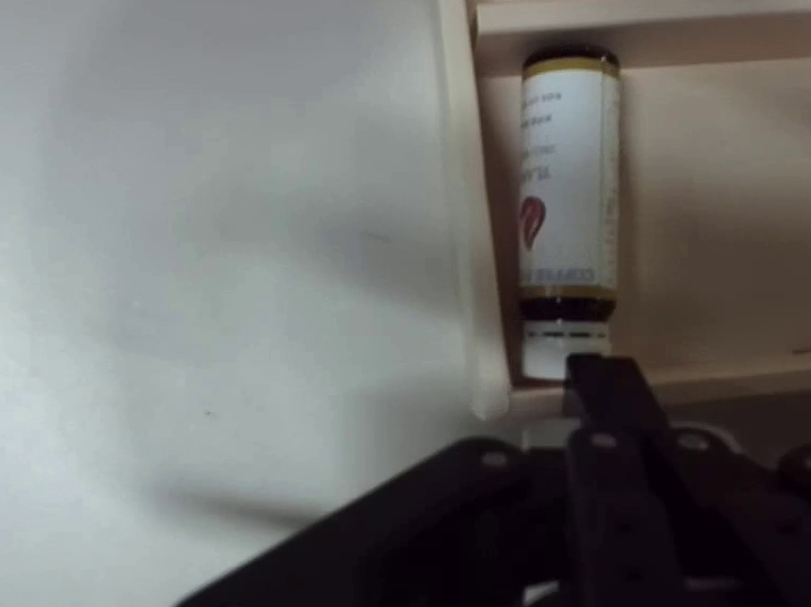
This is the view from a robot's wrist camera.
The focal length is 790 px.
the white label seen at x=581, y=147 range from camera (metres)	0.19
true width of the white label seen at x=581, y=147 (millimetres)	24
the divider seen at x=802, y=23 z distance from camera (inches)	8
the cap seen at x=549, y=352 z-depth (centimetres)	19
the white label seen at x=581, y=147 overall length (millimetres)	53
